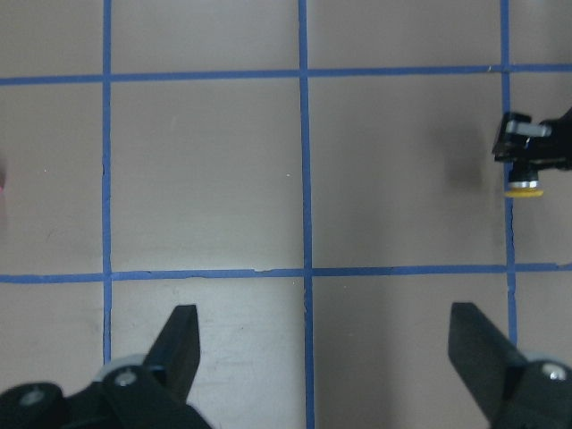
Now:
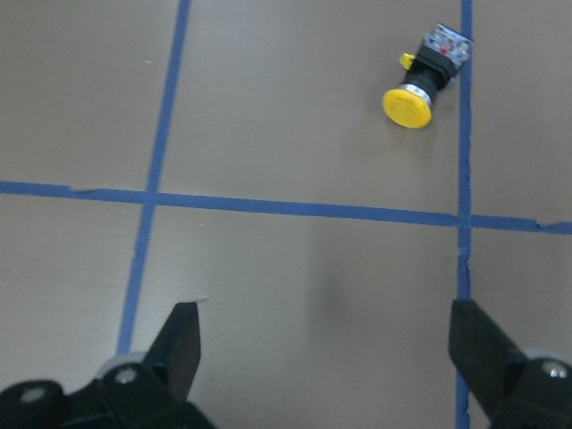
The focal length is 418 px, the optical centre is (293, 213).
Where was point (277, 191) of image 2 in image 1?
[389, 258]
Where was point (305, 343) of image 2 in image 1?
[416, 352]
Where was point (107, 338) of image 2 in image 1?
[296, 361]
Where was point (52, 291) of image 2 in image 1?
[256, 337]
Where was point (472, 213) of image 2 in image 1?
[515, 260]
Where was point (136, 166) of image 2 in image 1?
[294, 250]
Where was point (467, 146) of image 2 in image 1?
[511, 214]
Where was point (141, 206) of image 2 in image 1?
[302, 276]
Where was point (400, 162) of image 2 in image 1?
[467, 230]
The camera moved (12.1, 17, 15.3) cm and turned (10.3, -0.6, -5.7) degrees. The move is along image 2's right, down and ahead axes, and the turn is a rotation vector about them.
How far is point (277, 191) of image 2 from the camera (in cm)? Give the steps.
Match in image 1: (389, 258)
Lens distortion: small
With the camera's turn undone = (389, 258) rotated by (-10.3, 0.6, 5.7) degrees = (388, 347)
Parallax in y = 347 - 191 = 156 px
Pixels from centre = 347 - 213 = 134 px
Depth = (focal length * move down - pixels from centre * move ahead) / parallax = (418 * 17 - 134 * 15.3) / 156 = (7106 - 2050.2) / 156 = 5055.8 / 156 = 32.4 cm
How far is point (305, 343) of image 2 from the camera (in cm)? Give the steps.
Match in image 1: (416, 352)
Lens distortion: small
With the camera's turn undone = (416, 352) rotated by (-10.3, 0.6, 5.7) degrees = (412, 456)
Parallax in y = 456 - 343 = 113 px
Pixels from centre = 456 - 213 = 243 px
Depth = (focal length * move down - pixels from centre * move ahead) / parallax = (418 * 17 - 243 * 15.3) / 113 = (7106 - 3717.9) / 113 = 3388.1 / 113 = 30.0 cm
